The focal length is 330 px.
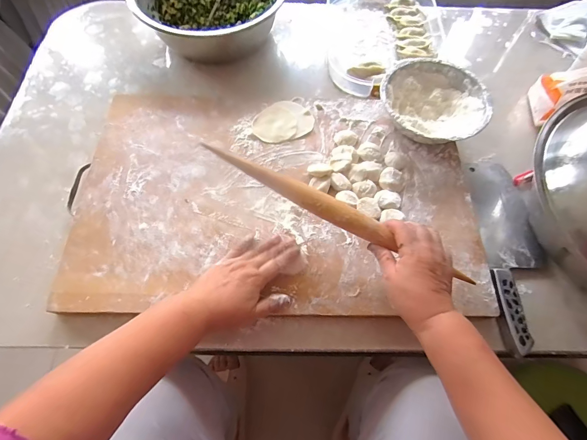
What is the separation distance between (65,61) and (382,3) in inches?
25.24

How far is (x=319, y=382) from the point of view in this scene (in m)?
0.809

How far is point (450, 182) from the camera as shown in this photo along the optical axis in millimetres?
483

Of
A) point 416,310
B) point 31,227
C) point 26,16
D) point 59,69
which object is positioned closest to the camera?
point 416,310

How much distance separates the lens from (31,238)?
457mm

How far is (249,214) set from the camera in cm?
46.0

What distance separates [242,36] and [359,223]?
1.386 ft

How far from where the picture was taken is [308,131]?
0.521 metres

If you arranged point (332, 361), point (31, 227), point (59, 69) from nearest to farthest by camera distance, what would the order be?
point (31, 227) → point (59, 69) → point (332, 361)

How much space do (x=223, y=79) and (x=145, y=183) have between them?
0.818ft

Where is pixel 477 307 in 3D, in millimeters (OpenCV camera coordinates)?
(231, 110, 409)

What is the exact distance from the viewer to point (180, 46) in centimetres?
61.1

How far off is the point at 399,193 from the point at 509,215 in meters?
0.173

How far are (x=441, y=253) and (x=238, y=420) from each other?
0.603 m

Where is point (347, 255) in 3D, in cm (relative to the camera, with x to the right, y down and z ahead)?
(7.3, 4.8, 43.6)

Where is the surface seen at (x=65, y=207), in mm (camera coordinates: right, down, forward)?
(-338, -18, 483)

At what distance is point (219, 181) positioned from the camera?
1.569 ft

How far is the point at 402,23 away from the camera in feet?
2.106

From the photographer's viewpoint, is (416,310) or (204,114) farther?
(204,114)

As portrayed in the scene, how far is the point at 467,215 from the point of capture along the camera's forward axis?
46.3 centimetres

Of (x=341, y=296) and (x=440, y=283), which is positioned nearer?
(x=440, y=283)

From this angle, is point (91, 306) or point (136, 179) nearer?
point (91, 306)

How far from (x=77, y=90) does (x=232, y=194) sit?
0.370m
